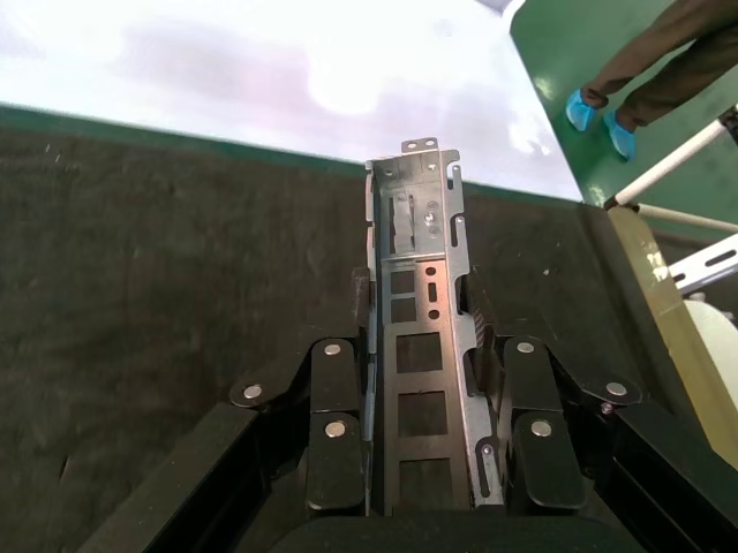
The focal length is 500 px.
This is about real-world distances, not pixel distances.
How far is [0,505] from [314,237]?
14.3 centimetres

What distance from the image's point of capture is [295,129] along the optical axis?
16.92 inches

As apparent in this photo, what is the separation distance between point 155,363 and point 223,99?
0.29 metres

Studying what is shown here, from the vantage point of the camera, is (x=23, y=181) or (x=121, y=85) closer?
(x=23, y=181)

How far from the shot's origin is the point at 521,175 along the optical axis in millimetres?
555

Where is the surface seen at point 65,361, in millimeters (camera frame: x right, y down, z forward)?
(-96, 27, 162)

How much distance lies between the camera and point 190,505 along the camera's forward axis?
8.1 centimetres

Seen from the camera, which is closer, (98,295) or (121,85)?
(98,295)

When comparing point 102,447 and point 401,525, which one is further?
point 102,447

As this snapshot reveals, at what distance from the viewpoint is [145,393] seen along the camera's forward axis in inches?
6.59

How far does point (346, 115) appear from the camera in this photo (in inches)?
18.36

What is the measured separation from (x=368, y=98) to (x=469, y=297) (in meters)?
0.39

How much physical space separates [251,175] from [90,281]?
0.278ft

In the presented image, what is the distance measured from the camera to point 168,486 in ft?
0.27

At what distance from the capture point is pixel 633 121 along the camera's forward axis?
2304 mm

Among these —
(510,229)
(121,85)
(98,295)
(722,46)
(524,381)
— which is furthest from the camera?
(722,46)

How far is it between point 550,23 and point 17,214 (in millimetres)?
2821

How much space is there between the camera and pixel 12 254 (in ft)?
0.56

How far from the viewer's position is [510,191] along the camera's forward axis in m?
0.32

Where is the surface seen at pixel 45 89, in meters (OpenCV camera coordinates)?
(-0.216, -0.125, 0.342)

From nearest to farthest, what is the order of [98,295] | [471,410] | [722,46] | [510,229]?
[471,410] → [98,295] → [510,229] → [722,46]

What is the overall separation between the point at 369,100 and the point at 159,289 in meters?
0.36

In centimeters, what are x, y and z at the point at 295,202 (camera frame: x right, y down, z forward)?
(-3.4, -3.5, 23.6)
